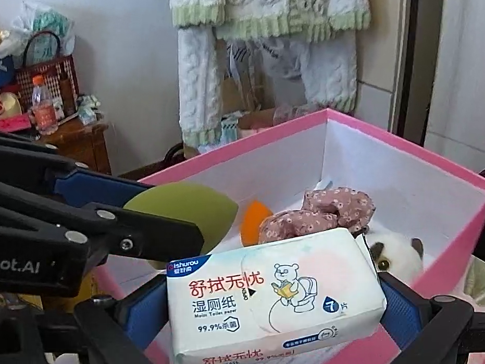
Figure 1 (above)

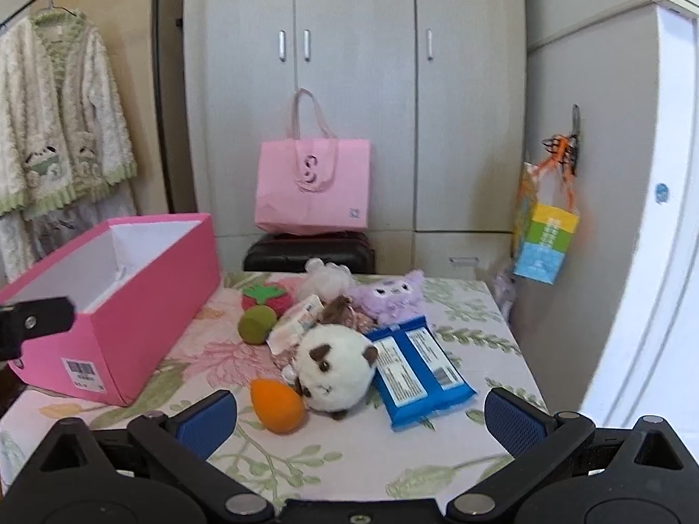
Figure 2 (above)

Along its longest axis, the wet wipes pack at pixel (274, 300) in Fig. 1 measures 7.1 centimeters.
